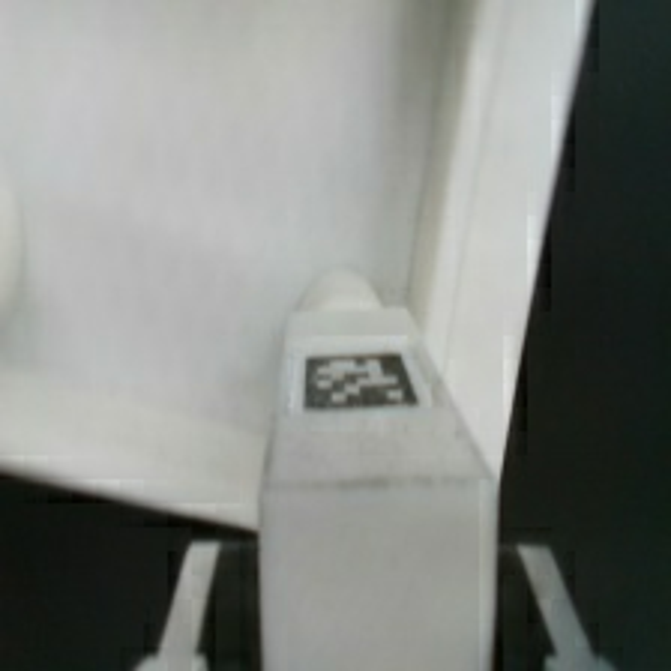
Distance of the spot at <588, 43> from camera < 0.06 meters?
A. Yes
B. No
B
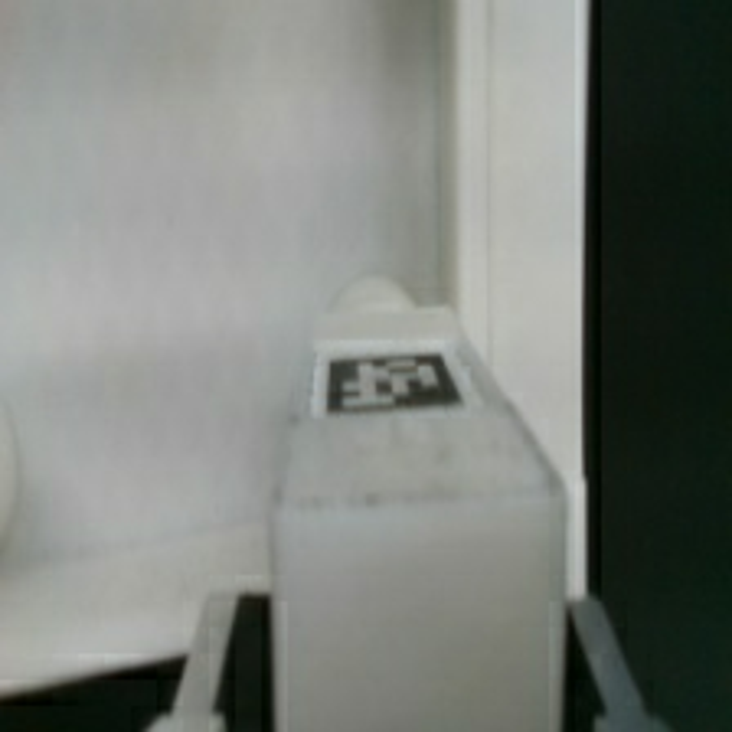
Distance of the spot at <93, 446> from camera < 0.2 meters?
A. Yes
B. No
A
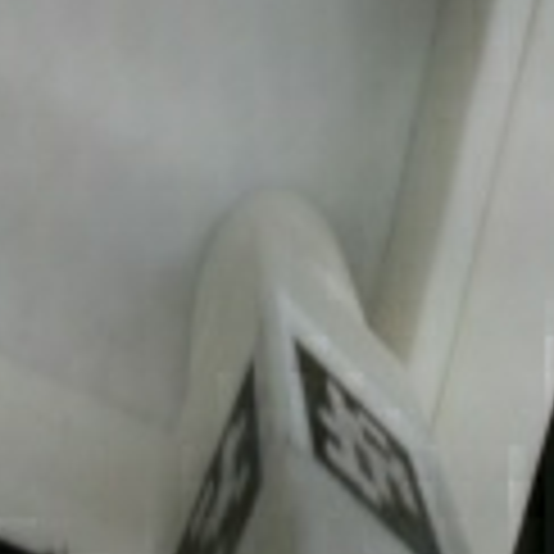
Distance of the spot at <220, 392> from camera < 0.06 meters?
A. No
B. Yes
A
